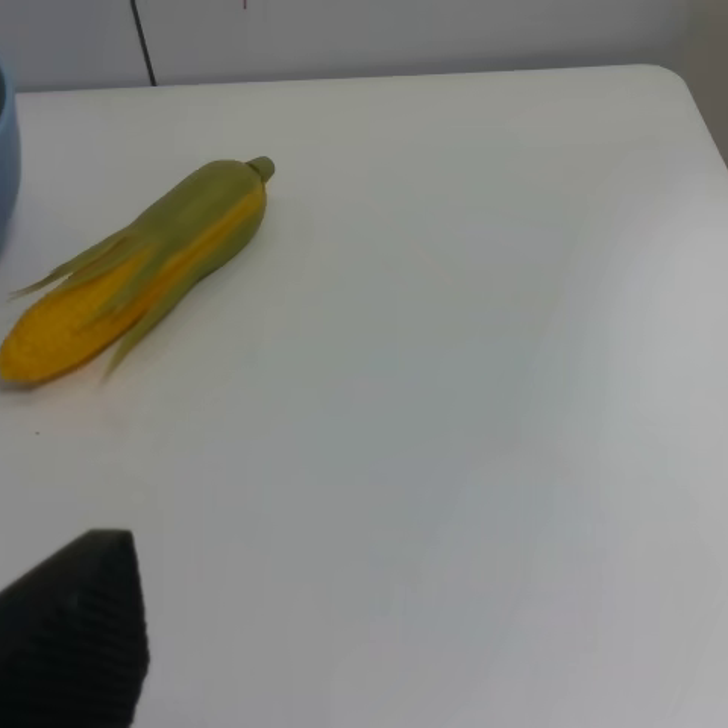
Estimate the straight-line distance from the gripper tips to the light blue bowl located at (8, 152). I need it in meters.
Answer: Measured at the fingertips, my distance to the light blue bowl located at (8, 152) is 0.449m.
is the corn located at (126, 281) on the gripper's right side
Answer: nope
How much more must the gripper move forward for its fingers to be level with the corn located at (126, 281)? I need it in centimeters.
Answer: Only counting the approach direction, the corn located at (126, 281) is forward of the fingertip plane by 36.6cm.
